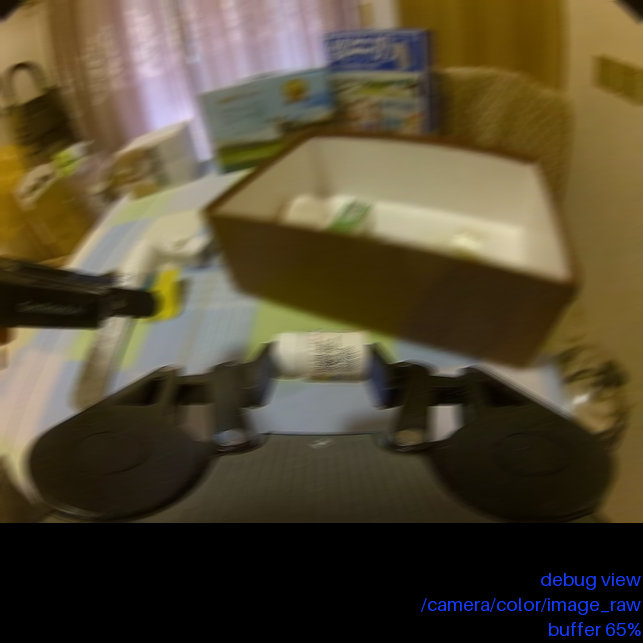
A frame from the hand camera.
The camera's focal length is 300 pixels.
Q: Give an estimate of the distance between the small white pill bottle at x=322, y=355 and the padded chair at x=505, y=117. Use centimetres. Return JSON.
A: {"value_cm": 78.1}
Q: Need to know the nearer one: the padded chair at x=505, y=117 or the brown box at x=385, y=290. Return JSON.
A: {"value": "brown box"}
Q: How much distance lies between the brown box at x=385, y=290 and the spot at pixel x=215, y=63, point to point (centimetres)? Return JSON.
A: {"value_cm": 157.6}
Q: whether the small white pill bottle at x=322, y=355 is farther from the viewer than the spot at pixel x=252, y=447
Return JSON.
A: {"value": true}
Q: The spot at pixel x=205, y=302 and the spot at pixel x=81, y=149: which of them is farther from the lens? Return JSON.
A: {"value": "spot at pixel x=81, y=149"}
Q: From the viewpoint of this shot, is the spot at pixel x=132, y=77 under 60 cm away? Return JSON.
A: {"value": false}
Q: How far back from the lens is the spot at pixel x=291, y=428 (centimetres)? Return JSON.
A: {"value_cm": 23.6}
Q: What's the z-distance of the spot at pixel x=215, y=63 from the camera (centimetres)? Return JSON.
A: {"value_cm": 118.7}
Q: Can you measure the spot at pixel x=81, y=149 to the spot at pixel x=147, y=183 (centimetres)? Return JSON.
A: {"value_cm": 102.4}
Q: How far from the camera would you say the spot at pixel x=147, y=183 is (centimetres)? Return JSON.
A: {"value_cm": 62.5}
